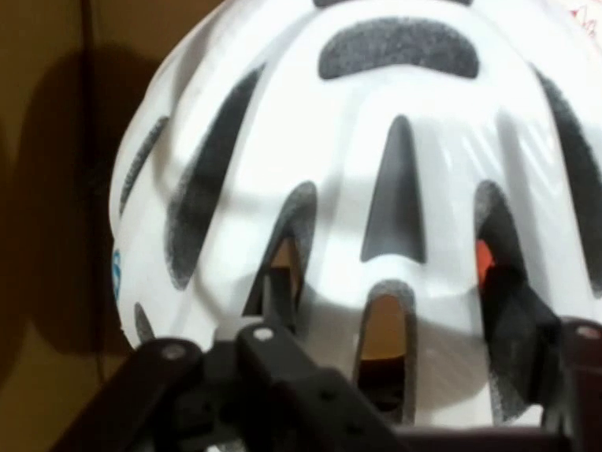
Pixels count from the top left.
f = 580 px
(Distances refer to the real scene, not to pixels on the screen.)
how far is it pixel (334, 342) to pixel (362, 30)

3.2 in or so.

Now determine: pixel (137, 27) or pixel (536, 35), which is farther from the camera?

It would be pixel (137, 27).

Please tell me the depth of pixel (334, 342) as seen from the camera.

Estimated at 5.8 in.

